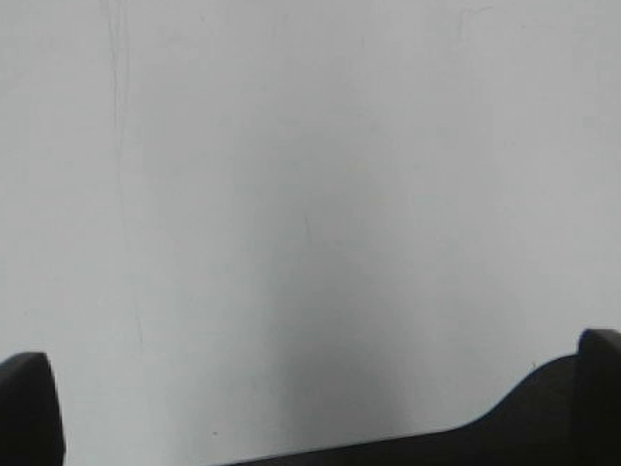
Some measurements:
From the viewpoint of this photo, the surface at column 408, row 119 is 336 millimetres away.
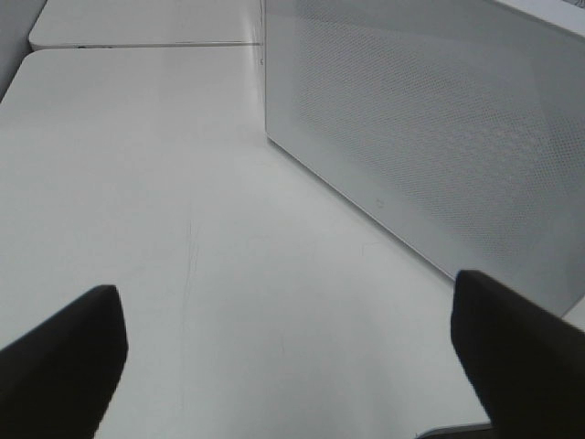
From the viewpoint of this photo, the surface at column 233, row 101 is 610 millimetres away.
